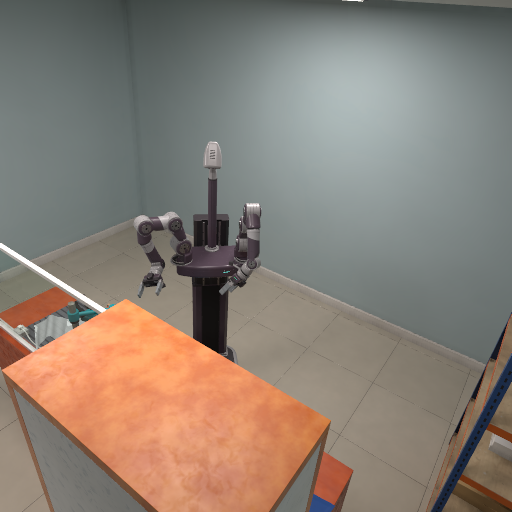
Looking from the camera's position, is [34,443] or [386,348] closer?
[34,443]

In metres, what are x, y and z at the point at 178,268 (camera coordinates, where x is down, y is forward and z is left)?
(0.073, 2.454, 0.452)

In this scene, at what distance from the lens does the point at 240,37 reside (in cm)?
362.2

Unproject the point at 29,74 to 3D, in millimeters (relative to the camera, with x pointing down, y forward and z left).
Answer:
(-1604, 3719, 2002)

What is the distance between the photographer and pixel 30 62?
369.1 centimetres

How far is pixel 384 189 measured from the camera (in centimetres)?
339.8

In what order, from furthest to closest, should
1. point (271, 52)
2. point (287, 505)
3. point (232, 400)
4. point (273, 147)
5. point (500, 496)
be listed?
point (273, 147) > point (271, 52) > point (500, 496) > point (232, 400) > point (287, 505)

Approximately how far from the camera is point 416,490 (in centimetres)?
261.7

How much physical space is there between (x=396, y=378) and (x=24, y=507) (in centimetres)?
269.0

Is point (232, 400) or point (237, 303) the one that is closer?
point (232, 400)

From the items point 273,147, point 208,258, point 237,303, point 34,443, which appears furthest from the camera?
point 237,303

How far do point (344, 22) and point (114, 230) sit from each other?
3.425 m

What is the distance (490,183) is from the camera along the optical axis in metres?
2.931

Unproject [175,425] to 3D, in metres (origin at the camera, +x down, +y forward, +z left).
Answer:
(0.411, 1.021, 0.195)

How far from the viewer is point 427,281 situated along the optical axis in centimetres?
349.0

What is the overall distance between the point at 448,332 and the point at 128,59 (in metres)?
4.150

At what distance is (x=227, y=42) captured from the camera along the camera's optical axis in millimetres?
3716

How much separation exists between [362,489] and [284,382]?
3.073 feet

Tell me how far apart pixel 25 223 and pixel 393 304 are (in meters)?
3.619

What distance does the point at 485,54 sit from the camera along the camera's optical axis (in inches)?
104.79

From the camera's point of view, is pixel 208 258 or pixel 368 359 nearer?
pixel 208 258

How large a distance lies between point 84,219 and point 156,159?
1058 mm

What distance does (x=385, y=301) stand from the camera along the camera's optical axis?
3.803 m
